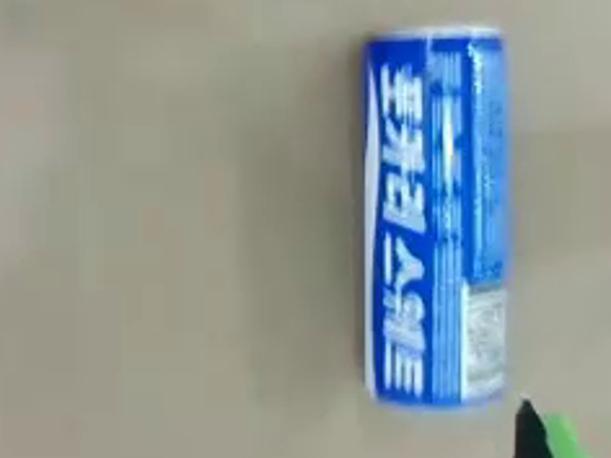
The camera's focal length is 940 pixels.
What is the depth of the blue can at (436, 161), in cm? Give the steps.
Real size: about 12.9 cm
Edges: (435, 29), (438, 407)
Size in pixels = sqrt((438 - 435)^2 + (407 - 29)^2) = 378 px
Distance from the camera = focal length * real size / size in pixels = 940 * 12.9 / 378 = 32.1 cm
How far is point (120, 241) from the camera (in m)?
0.340
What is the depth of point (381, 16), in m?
0.346
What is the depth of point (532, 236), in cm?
36.9
